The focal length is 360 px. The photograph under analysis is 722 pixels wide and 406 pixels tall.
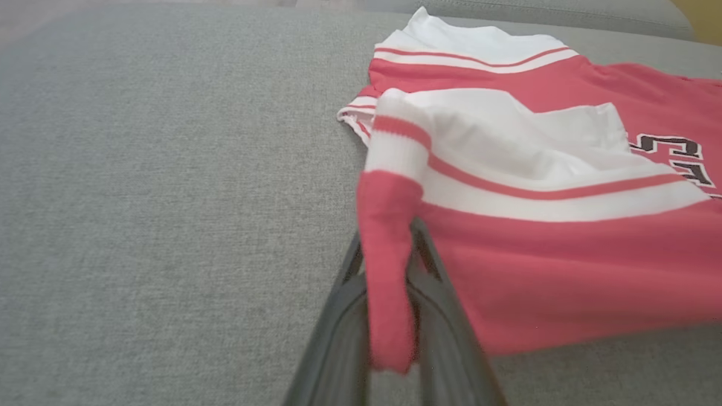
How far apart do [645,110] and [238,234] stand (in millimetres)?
272

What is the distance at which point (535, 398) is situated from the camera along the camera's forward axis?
0.126m

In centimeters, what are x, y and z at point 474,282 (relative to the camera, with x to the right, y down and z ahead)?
(3.6, 2.5, 11.3)

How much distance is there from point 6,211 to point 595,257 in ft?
0.821

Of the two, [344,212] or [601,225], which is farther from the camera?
[344,212]

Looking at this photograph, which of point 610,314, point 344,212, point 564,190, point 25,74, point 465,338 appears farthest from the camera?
point 25,74

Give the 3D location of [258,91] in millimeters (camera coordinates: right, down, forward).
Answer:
(-65, -71, 237)

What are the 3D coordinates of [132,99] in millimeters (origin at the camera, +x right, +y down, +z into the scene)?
(-140, -64, 230)

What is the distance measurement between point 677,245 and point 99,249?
0.745ft

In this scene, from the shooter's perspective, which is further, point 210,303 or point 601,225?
point 210,303

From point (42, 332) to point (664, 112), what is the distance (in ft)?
1.188

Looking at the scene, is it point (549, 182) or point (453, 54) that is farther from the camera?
point (453, 54)

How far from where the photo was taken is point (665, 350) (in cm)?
13.7

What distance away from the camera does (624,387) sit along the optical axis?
5.06 inches

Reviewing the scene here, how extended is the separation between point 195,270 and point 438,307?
11.6cm

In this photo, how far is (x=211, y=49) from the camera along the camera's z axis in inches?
11.06

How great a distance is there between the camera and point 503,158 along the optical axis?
0.456 ft

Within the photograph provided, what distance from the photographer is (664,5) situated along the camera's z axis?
592 millimetres

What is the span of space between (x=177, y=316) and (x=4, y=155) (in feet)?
0.485

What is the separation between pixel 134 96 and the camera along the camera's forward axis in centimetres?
23.2

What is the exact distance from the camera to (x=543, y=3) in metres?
0.549

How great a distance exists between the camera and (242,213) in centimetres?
17.1

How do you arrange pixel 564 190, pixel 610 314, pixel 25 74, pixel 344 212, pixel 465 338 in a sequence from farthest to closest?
pixel 25 74
pixel 344 212
pixel 564 190
pixel 610 314
pixel 465 338
